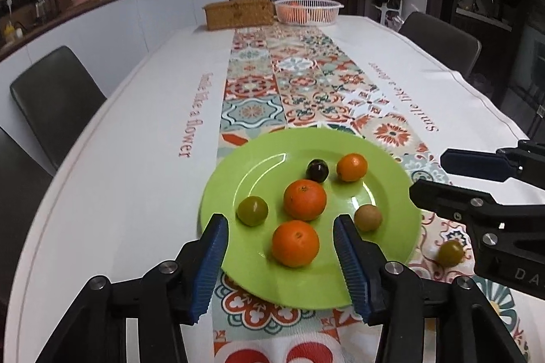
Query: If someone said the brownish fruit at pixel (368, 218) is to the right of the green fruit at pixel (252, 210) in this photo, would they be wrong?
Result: No
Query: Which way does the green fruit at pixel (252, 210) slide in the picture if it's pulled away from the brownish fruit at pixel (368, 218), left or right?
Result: Left
